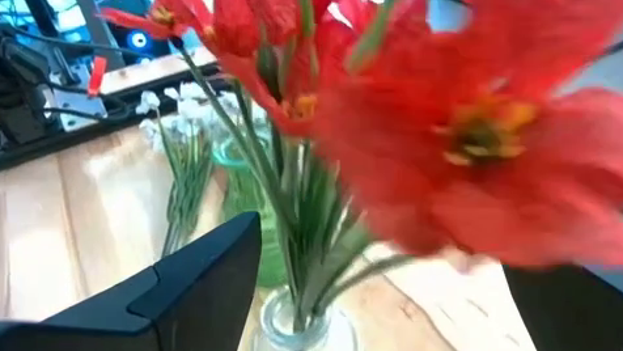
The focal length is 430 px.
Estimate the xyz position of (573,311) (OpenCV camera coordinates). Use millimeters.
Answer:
(49, 25, 75)

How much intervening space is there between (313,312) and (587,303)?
0.120 metres

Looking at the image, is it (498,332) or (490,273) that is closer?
(498,332)

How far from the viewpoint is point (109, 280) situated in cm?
39.0

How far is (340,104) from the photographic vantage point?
0.067 meters

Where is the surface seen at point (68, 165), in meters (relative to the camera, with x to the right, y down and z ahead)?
(-0.285, -0.012, 0.529)

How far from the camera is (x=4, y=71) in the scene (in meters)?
0.470

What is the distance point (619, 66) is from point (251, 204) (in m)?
2.683

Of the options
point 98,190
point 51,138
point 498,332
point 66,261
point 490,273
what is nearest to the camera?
point 498,332

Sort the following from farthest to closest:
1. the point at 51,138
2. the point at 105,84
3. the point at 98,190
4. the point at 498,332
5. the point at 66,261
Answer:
the point at 105,84, the point at 51,138, the point at 98,190, the point at 66,261, the point at 498,332

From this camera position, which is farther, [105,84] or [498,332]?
[105,84]

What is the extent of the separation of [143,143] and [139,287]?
51.6cm

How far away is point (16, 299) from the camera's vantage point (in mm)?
387

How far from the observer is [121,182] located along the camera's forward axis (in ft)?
1.622

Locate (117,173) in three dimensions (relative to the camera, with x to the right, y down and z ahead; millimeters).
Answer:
(-221, -3, 508)

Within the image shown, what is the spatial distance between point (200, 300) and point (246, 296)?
0.080 ft

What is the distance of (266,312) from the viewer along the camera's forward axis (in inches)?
8.16

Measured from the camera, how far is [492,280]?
0.345 meters

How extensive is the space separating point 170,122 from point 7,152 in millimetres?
202

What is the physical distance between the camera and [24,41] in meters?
0.534

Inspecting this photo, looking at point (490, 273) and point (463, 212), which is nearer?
point (463, 212)

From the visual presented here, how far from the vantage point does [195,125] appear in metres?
0.486

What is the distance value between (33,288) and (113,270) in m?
0.066
